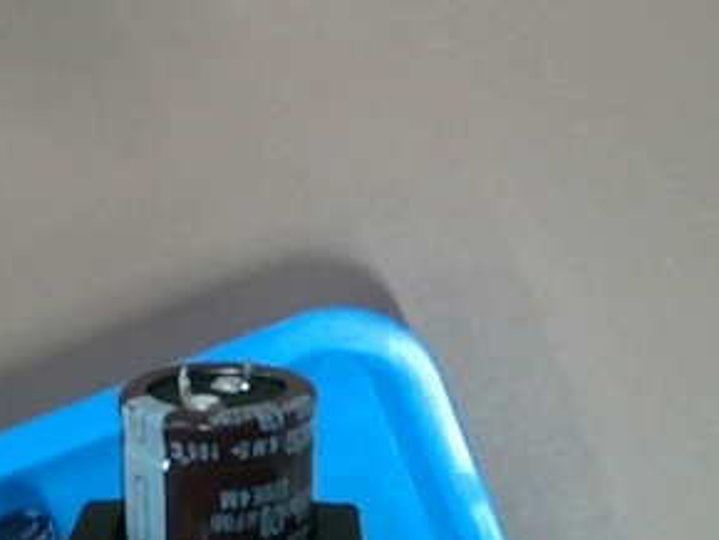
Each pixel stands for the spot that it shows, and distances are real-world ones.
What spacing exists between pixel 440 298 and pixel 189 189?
0.10m

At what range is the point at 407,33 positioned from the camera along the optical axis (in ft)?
1.05

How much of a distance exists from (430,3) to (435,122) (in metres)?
0.04

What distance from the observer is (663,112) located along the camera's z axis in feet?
1.10

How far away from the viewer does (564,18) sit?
0.32 m

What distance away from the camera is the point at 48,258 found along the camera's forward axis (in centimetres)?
32.6

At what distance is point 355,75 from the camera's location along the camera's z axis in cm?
32.1

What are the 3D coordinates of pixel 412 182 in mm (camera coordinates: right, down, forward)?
(18, -30, 332)

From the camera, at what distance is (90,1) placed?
0.31 meters

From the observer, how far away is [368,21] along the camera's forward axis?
0.32 metres

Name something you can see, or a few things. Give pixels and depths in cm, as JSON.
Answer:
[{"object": "dark brown electrolytic capacitor", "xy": [214, 476], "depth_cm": 13.5}, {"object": "tray", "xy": [432, 429], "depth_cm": 32.4}]

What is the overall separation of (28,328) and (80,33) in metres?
0.10

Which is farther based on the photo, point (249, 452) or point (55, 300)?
point (55, 300)

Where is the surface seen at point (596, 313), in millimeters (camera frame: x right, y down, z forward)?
(83, 15, 351)

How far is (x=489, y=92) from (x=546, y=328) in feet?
0.28

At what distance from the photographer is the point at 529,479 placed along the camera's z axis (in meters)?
0.36

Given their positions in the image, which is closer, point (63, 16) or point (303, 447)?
point (303, 447)

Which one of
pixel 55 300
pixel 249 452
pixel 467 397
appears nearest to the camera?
pixel 249 452
